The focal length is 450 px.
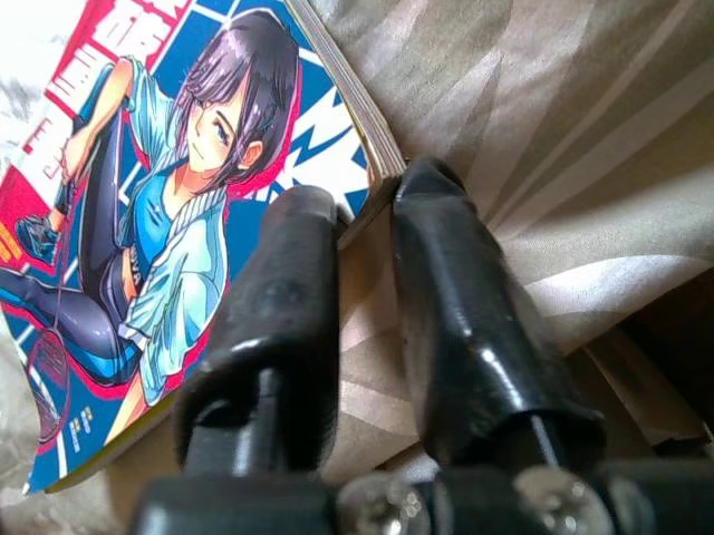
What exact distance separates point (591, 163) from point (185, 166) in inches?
4.49

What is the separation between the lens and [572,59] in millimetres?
98

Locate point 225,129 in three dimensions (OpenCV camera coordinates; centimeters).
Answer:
(-3.7, -3.8, 12.8)

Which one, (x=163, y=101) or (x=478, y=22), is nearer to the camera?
(x=478, y=22)

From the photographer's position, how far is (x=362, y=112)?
0.355ft

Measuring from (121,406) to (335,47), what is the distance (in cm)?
13.4

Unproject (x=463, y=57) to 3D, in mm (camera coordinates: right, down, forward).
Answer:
(25, -47, 102)

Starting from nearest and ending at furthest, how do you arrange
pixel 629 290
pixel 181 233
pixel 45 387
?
pixel 629 290 → pixel 181 233 → pixel 45 387

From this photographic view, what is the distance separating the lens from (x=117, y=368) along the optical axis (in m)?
0.154

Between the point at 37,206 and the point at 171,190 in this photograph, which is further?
the point at 37,206

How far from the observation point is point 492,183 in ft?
0.355

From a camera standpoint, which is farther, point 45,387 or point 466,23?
point 45,387

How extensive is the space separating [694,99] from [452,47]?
5.3cm

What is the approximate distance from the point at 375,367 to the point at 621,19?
0.095m

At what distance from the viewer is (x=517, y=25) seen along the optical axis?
0.098 meters

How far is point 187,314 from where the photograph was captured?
130 millimetres

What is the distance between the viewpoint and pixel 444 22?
0.334 ft

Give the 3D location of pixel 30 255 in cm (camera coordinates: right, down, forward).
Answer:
(-14.1, -0.2, 19.3)

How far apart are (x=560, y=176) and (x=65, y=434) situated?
195mm

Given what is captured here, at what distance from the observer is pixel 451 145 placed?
0.106 metres

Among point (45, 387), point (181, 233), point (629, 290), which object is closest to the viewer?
point (629, 290)

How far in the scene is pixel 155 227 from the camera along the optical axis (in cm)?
14.8
